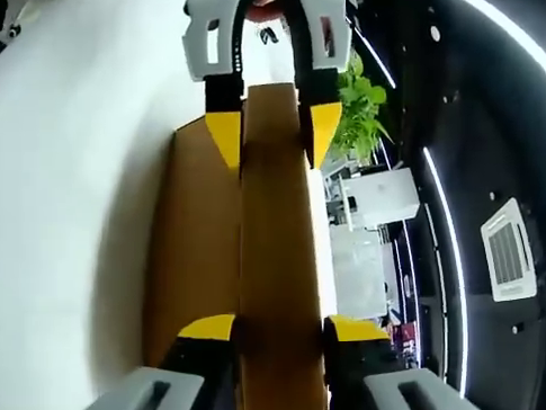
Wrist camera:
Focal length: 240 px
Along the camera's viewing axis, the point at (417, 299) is 449.5 cm out.
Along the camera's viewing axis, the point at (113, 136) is 16.0 cm out.
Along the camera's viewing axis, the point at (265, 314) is 10.5 cm out.
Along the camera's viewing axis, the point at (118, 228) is 15.5 cm out.
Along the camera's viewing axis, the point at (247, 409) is 8.1 cm out.
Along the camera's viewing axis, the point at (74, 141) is 12.4 cm out.
